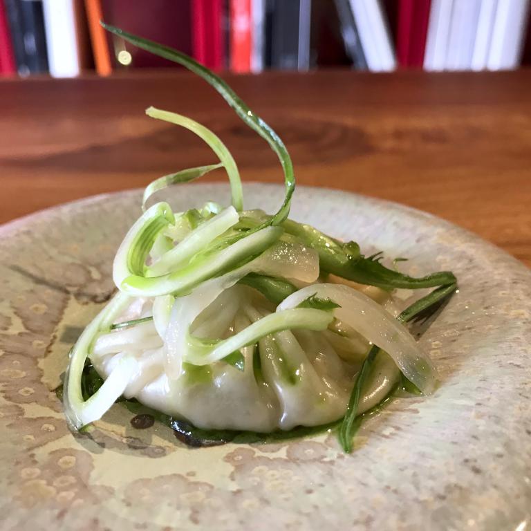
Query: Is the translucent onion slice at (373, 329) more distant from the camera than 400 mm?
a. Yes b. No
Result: b. No
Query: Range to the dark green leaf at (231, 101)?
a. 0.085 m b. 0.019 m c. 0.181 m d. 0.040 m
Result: c. 0.181 m
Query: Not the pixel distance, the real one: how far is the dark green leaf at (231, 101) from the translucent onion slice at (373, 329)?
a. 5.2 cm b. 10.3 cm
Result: a. 5.2 cm
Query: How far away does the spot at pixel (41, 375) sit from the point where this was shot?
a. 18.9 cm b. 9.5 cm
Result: a. 18.9 cm
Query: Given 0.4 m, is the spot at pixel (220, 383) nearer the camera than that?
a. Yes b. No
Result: a. Yes
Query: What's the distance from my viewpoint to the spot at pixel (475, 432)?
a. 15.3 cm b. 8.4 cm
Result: a. 15.3 cm
